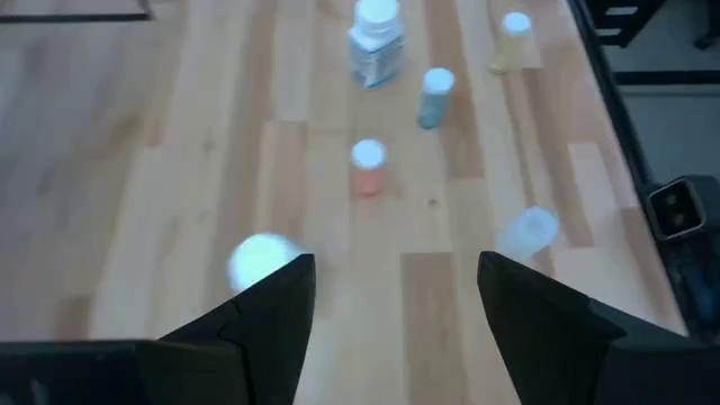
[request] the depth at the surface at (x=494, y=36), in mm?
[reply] I'd say 432 millimeters.
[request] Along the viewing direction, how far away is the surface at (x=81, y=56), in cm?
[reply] Depth: 42 centimeters.
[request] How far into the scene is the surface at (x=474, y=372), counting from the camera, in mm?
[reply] That's 287 millimeters.
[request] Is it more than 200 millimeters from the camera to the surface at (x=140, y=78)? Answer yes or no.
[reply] Yes
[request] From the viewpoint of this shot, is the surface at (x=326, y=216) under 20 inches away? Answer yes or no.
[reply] Yes
